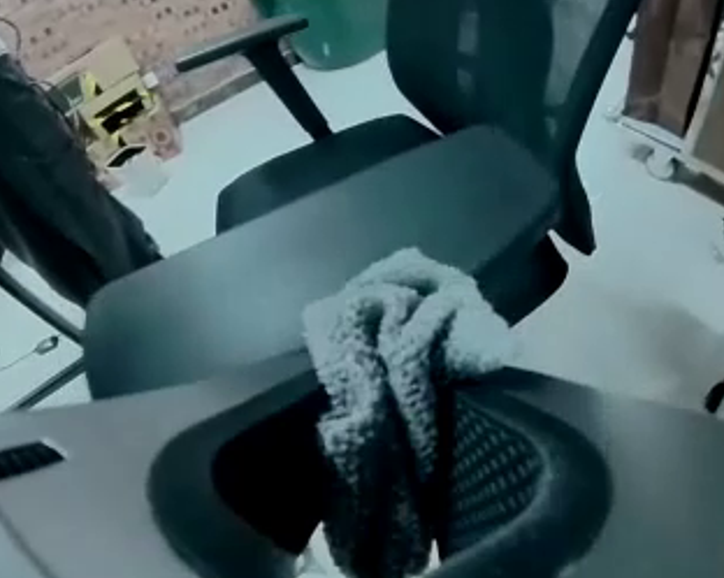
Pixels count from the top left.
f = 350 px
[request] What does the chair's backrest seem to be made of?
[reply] It seems to be made of a dark mesh fabric.
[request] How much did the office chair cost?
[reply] Can't tell from the photo.
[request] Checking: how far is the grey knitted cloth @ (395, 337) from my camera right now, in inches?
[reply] 4
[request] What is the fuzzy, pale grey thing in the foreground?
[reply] It's a crumpled piece of fluffy cloth.
